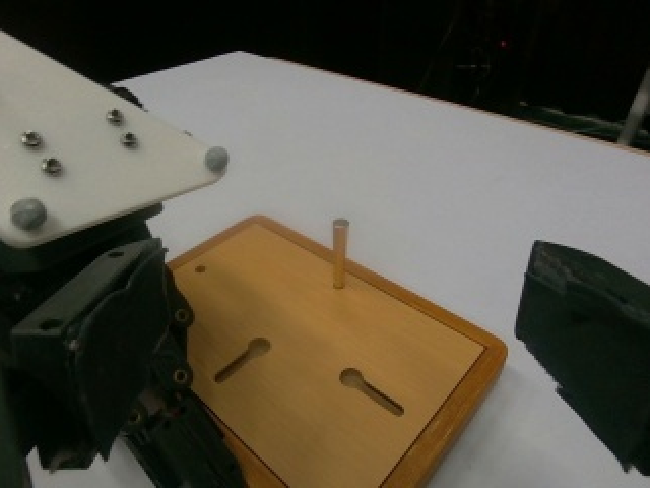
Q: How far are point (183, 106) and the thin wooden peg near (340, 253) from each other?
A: approximately 38.2 centimeters
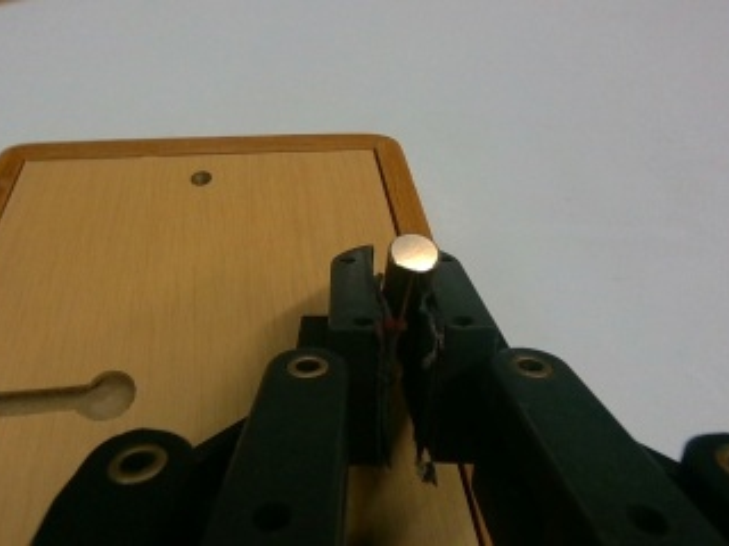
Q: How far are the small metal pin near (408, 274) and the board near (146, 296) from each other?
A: approximately 5.8 centimeters
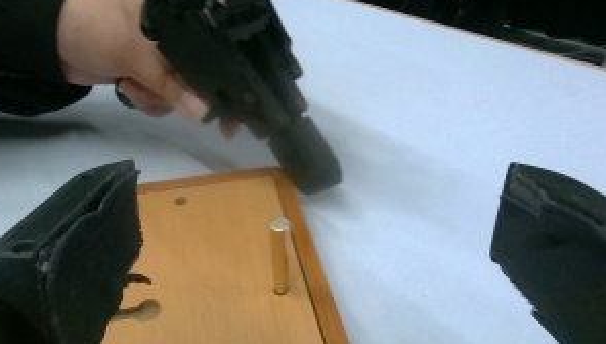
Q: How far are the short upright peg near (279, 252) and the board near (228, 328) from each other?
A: approximately 4.2 centimeters
